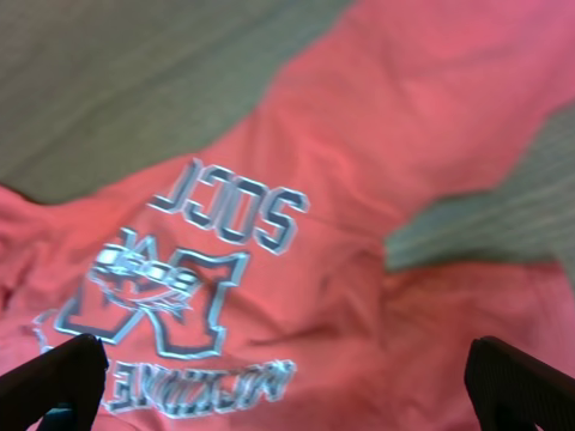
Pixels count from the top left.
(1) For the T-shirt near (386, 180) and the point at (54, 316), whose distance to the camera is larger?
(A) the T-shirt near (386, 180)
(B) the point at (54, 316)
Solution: (B) the point at (54, 316)
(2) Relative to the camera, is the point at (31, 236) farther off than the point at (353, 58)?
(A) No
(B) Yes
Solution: (B) Yes
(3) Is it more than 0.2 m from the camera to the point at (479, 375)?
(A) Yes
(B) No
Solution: (B) No
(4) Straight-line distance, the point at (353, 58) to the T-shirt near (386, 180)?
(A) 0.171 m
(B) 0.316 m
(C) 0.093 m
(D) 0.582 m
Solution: (C) 0.093 m
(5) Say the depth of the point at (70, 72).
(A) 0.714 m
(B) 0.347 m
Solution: (B) 0.347 m
